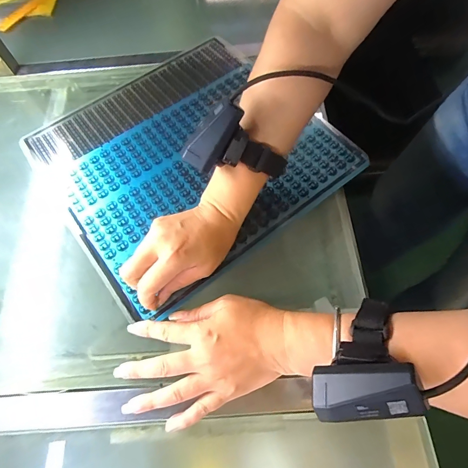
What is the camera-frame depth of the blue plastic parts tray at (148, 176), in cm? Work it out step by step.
Opposite edges: (99, 276), (329, 122)
True size across the line of sight ≈ 37.8 cm
Apparent size = sqrt((329 - 99)^2 + (276 - 122)^2) = 277 px
Focal length ≈ 320 px
Distance = focal length * true size / apparent size = 320 * 37.8 / 277 = 43.7 cm
